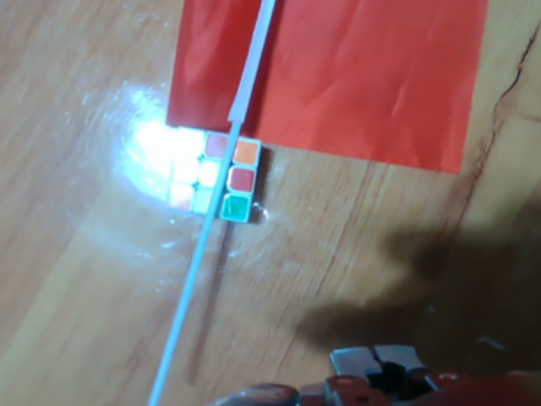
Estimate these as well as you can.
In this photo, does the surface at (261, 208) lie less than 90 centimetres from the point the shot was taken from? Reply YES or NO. YES
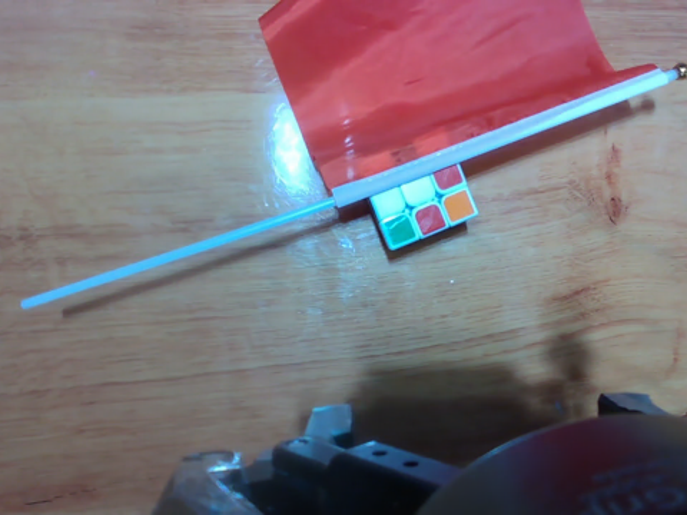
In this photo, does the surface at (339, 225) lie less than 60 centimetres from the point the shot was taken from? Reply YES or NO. YES
